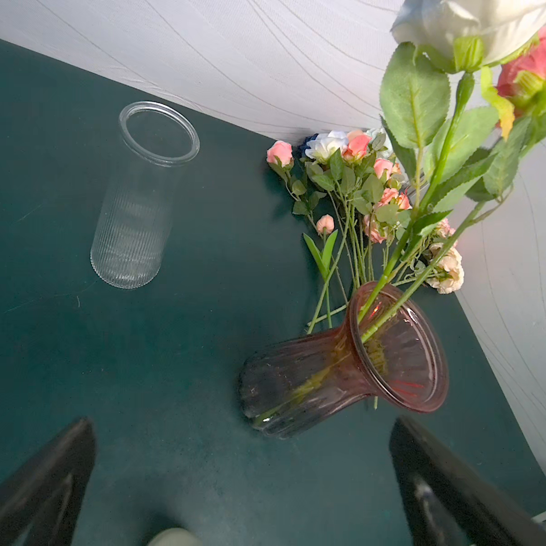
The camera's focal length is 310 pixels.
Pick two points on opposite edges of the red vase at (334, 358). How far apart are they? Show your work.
Real span ≈ 21.5 cm
Opposite edges: (240, 376), (437, 340)
Span in the image = √((437 - 240)² + (376 - 340)²) = 200 px
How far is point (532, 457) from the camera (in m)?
0.57
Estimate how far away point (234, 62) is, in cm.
54.2
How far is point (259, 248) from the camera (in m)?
0.52
